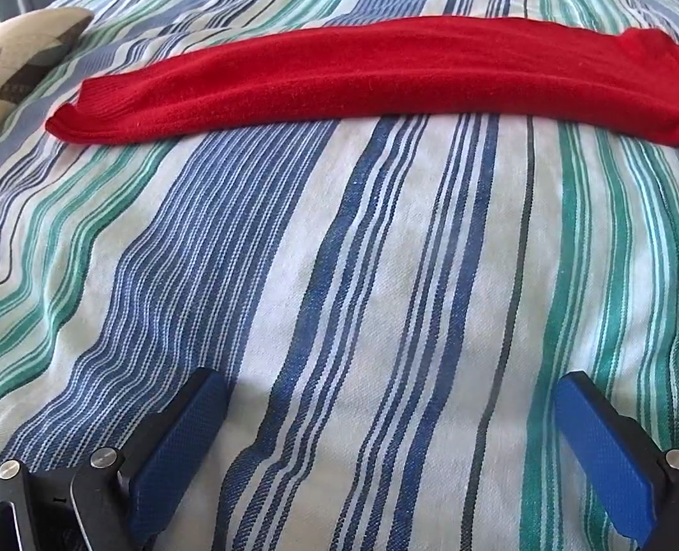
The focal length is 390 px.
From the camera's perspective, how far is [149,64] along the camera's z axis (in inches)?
7.74

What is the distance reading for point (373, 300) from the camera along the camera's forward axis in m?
0.104

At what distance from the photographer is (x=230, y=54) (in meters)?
0.159

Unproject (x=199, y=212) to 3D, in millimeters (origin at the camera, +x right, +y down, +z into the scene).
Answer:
(-47, -21, 126)

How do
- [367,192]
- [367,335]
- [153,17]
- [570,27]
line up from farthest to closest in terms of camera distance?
1. [153,17]
2. [570,27]
3. [367,192]
4. [367,335]

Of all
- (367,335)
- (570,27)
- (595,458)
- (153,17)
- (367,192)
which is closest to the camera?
(595,458)

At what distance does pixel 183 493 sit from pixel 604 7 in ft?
1.508

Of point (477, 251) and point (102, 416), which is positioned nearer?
point (102, 416)

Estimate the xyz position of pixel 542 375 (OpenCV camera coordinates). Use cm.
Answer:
(5.2, 2.6, 9.0)

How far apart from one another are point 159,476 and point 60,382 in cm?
5.4

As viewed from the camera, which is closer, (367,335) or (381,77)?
(367,335)

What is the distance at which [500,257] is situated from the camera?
10.8 centimetres

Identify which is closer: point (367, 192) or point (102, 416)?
point (102, 416)

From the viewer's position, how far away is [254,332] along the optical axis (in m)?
0.102

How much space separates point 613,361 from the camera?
0.089 m

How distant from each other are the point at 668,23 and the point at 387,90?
0.409m

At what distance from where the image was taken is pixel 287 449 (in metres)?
0.086

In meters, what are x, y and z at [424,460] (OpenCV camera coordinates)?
(0.019, 0.043, 0.082)

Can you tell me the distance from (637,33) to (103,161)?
1.149ft

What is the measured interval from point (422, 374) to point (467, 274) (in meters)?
0.032

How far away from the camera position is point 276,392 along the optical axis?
0.093 m

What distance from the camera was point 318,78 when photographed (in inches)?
5.68

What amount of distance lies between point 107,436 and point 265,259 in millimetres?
69
